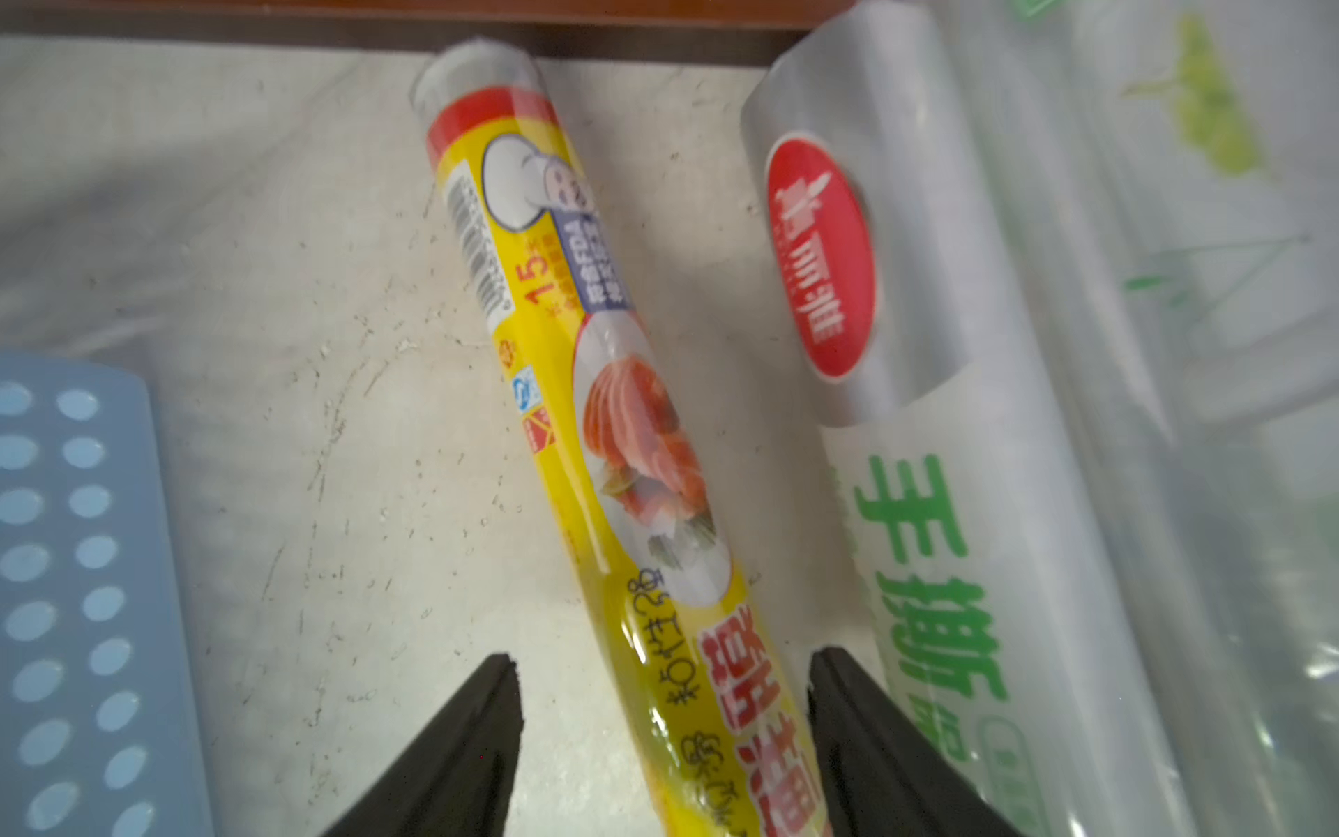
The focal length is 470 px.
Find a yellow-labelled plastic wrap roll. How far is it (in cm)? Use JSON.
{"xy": [713, 710], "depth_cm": 10.1}
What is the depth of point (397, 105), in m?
0.167
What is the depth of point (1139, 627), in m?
0.094
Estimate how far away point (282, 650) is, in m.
0.153
